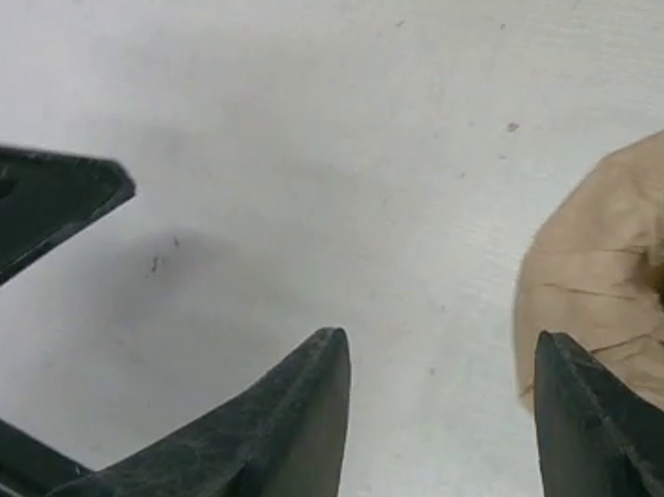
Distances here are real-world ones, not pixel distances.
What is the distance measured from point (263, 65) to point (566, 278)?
266 mm

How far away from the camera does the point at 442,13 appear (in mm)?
386

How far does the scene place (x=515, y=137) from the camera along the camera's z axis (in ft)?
1.158

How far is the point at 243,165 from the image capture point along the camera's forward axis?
424mm

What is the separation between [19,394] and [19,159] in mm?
234

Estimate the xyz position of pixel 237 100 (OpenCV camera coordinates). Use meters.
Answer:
(-0.048, -0.078, 0.436)

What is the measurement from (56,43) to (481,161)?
0.293m

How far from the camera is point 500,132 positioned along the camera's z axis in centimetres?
35.7

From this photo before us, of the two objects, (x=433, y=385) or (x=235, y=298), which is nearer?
(x=433, y=385)

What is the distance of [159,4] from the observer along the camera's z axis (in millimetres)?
481

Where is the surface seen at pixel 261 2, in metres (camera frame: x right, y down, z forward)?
(-0.036, -0.133, 0.444)

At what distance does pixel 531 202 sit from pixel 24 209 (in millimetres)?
197

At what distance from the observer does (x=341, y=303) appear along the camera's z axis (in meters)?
0.378

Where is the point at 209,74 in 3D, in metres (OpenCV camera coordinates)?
(-0.064, -0.094, 0.450)

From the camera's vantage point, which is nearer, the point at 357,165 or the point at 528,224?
the point at 528,224

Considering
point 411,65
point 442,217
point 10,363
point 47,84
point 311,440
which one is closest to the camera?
point 311,440

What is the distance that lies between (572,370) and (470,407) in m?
0.230

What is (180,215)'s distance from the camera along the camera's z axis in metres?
0.437

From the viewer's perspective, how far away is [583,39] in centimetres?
34.7

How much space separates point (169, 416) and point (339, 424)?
29.7cm

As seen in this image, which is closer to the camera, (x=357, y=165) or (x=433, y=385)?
(x=433, y=385)

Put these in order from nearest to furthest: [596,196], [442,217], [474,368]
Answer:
[596,196]
[474,368]
[442,217]

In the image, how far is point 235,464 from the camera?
0.277 ft
